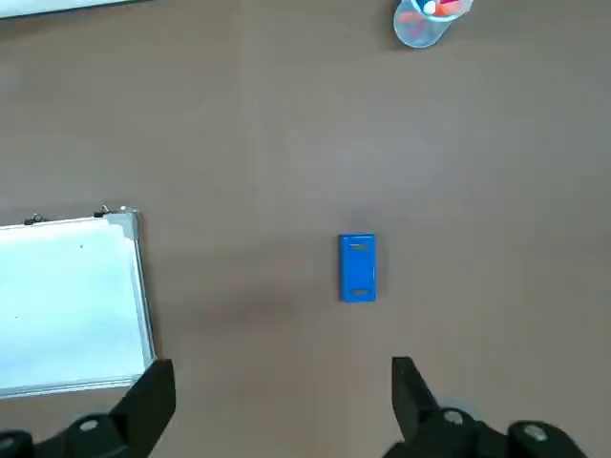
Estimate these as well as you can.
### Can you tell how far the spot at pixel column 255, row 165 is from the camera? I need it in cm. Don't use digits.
sixty centimetres

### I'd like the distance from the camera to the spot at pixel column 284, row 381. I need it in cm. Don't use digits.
sixty-four centimetres

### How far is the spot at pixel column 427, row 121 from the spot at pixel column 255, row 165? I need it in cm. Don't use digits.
twenty-nine centimetres

